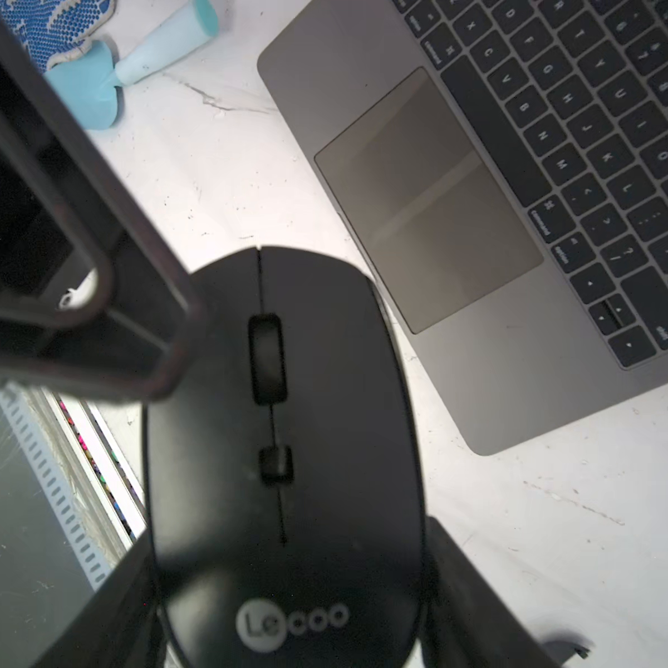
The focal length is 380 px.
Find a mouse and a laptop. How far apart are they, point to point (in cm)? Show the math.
Mouse: pixel (281, 467), depth ≈ 7.3 cm
Laptop: pixel (571, 161), depth ≈ 21.1 cm
Offset in the image plane ≈ 19.6 cm
Depth offset = 21.1 - 7.3 = 13.8 cm
Total distance = √(offset in the image plane² + depth offset²) = √(19.6² + 13.8²) = 24.0 cm
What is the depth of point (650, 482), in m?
0.216
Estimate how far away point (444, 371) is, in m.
0.247
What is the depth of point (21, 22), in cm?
37.3
